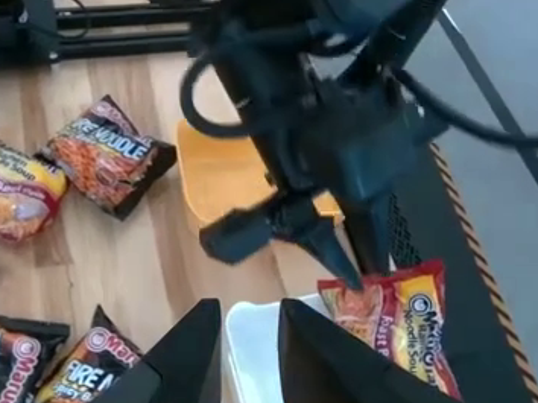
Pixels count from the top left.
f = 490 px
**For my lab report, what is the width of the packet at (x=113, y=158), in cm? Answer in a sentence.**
It measures about 11.6 cm.

